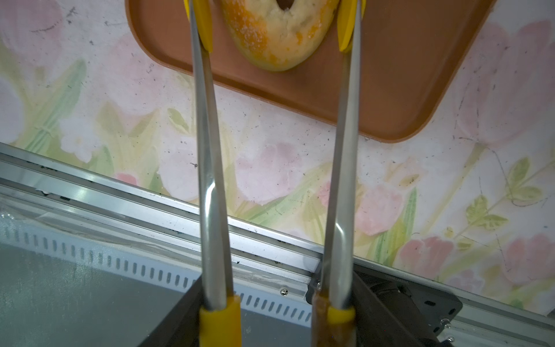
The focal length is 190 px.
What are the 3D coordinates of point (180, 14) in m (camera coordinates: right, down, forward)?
(-0.078, -0.120, 0.161)

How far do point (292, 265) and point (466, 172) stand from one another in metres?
0.219

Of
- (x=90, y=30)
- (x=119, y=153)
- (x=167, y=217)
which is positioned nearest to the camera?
(x=90, y=30)

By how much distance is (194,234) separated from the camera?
0.781 ft

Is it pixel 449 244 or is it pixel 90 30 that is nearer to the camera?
pixel 90 30

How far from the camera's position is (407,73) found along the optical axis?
0.172 metres

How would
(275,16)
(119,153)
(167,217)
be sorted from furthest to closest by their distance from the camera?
(167,217) > (119,153) > (275,16)

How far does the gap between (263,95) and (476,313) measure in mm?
398

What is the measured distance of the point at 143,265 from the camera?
0.251m

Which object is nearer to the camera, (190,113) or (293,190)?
(190,113)

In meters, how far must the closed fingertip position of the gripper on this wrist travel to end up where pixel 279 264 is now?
0.174

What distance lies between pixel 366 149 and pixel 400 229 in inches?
4.16

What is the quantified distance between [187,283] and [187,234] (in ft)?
0.223

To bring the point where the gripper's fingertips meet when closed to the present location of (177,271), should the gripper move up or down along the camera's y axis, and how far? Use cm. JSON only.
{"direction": "down", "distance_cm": 7.3}

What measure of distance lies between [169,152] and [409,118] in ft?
0.792

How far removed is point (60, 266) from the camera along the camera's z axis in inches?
9.95

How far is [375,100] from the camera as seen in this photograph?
18.0 centimetres

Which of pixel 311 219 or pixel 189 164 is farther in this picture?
pixel 311 219

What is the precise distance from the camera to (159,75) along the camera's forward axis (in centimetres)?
18.0

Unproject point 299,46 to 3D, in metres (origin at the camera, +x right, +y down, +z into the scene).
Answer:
(0.017, -0.080, 0.136)

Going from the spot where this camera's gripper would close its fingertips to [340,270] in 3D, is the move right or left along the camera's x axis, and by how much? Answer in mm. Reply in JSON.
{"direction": "right", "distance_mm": 24}

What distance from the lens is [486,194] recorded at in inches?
8.40

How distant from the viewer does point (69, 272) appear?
0.838 feet

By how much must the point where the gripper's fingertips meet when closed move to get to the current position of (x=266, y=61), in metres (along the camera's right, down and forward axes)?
(-0.007, -0.124, 0.046)

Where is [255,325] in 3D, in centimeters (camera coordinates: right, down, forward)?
(-2.8, 21.3, 28.5)

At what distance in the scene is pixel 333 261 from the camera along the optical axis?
75 millimetres

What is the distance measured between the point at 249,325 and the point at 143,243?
184 millimetres
